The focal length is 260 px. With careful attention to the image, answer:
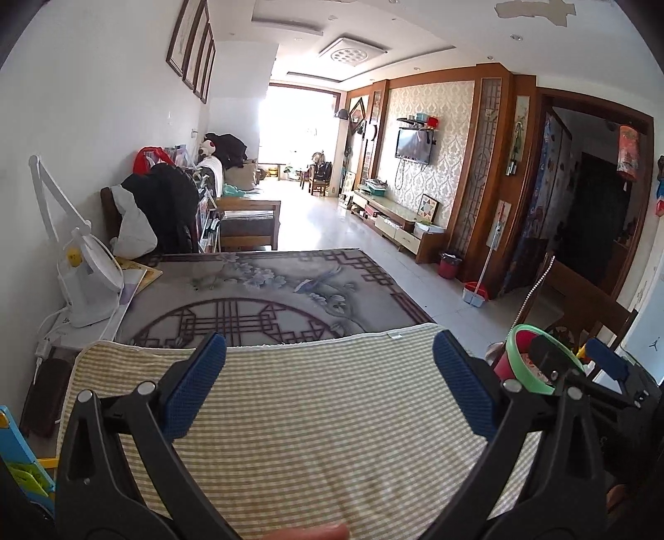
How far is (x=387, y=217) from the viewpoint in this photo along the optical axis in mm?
3246

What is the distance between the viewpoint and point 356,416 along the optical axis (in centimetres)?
31.9

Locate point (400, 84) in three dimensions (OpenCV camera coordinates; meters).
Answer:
(1.088, -2.725, 3.168)

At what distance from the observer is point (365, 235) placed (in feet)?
10.870

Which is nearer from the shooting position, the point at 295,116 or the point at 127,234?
the point at 127,234

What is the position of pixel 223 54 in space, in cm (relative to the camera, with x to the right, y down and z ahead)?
(-132.3, -256.3, 218.8)

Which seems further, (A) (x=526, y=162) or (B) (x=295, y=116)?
(B) (x=295, y=116)

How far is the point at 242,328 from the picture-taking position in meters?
0.455

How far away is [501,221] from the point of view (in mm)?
2003

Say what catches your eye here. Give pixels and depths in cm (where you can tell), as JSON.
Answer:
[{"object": "bin", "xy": [526, 369], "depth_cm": 34.0}, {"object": "cloth", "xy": [315, 432], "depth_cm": 28.7}, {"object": "white desk fan", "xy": [89, 286]}]

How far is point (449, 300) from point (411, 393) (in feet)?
6.468

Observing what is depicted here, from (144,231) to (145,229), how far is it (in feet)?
0.038

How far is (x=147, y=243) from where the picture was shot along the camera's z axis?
599mm

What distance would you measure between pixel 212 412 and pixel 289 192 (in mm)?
4883

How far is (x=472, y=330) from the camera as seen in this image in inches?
67.97

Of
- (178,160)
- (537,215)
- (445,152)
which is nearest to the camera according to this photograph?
(178,160)

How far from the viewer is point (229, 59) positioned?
2.291m

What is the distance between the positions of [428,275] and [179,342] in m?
2.456
